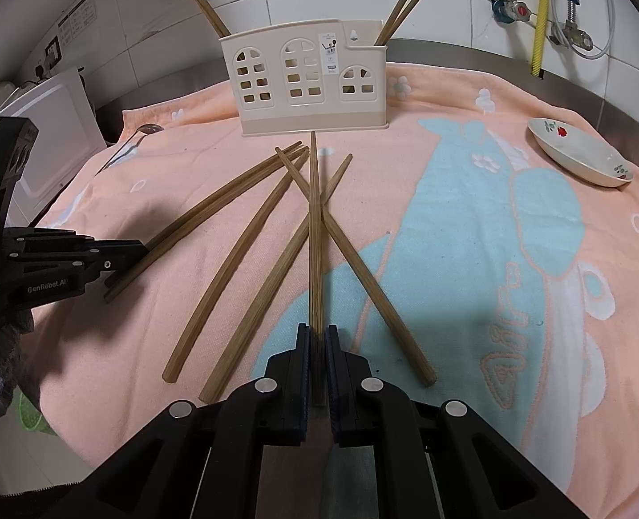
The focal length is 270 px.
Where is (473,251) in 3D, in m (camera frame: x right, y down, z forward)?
(0.099, -0.006, 0.157)

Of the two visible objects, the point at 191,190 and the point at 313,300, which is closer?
the point at 313,300

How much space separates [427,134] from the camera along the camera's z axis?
289 millimetres

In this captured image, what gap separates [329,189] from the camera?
0.215m

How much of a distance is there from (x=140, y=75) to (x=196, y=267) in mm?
552

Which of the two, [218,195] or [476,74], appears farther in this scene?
[476,74]

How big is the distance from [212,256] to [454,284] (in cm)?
15.4

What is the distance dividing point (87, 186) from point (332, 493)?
459 mm

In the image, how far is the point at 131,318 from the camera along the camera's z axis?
145 millimetres

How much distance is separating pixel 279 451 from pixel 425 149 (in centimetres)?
29.0

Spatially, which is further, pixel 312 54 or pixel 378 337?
pixel 312 54

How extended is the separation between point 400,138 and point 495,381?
0.879 ft

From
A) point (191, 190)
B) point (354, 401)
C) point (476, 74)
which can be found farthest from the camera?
point (476, 74)

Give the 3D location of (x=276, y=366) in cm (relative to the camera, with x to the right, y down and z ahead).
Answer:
(-1.5, 3.7, 8.8)

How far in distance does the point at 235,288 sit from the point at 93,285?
0.139 metres

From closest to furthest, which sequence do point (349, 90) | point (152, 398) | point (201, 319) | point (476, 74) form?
point (152, 398), point (201, 319), point (349, 90), point (476, 74)

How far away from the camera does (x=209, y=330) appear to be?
5.38 inches

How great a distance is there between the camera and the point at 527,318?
119 mm

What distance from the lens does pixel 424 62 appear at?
1.053 feet

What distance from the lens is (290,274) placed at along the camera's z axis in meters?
0.159

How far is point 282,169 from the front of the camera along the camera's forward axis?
0.248 metres

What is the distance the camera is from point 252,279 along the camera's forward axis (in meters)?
0.158

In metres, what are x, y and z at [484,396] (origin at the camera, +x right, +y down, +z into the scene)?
(0.076, 0.062, 0.097)
